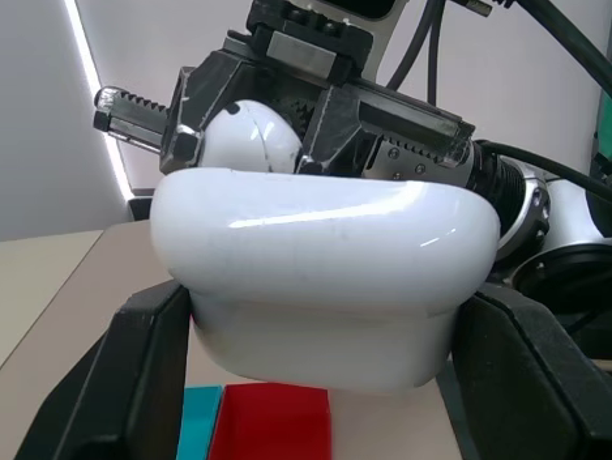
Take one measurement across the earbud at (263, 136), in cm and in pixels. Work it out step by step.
Actual size ~ 2.4 cm
Edge pixels: (205, 131), (299, 140)
Size in pixels = sqrt((299 - 205)**2 + (140 - 131)**2) = 94 px
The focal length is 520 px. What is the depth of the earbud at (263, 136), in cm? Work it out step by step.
Depth = focal length * actual size / size in pixels = 520 * 2.4 / 94 = 13.3 cm
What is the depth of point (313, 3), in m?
0.15
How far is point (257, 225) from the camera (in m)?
0.08
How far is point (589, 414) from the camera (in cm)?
6.1
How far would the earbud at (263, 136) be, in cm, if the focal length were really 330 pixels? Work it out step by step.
Depth = focal length * actual size / size in pixels = 330 * 2.4 / 94 = 8.4 cm
